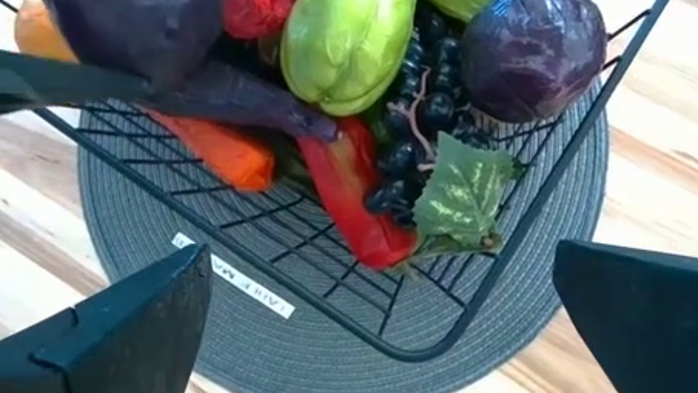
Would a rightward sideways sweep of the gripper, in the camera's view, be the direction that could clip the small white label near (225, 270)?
No

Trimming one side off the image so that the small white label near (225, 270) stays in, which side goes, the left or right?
Right

